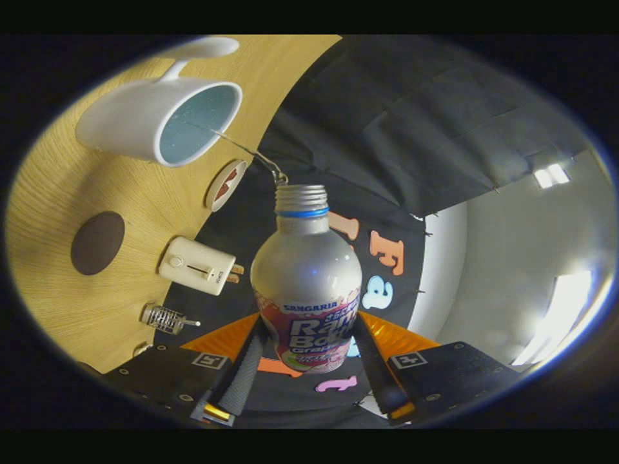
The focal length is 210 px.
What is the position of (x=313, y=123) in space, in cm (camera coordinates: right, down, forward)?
(2.0, -53.6, 79.6)

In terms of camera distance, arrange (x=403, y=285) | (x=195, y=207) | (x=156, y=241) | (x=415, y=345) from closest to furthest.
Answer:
(x=415, y=345) → (x=156, y=241) → (x=195, y=207) → (x=403, y=285)

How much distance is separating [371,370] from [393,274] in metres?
1.107

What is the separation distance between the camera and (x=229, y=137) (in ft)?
1.388

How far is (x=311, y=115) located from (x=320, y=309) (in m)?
0.892

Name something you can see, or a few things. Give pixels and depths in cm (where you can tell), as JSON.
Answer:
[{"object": "dark round mat", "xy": [97, 243]}, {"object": "cream toaster-like box", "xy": [197, 265], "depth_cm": 45.1}, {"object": "wooden table", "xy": [60, 193]}, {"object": "round coaster", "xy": [224, 185]}, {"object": "bottle", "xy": [306, 283], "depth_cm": 9.4}, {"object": "white cup", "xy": [144, 119]}]

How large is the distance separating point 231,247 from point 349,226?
23.06 inches

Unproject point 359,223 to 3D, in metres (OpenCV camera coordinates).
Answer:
(0.261, -0.054, 1.083)

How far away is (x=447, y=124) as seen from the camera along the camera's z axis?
619mm

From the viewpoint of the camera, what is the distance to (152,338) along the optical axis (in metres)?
0.542

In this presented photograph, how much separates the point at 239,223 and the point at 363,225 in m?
0.630

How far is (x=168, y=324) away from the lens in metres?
0.450

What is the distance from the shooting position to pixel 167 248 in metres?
0.430

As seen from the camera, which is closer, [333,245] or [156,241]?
[333,245]

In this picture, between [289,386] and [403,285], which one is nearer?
[289,386]

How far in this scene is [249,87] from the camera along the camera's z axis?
283 millimetres

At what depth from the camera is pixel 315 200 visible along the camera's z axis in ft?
0.327

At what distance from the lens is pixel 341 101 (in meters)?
0.661
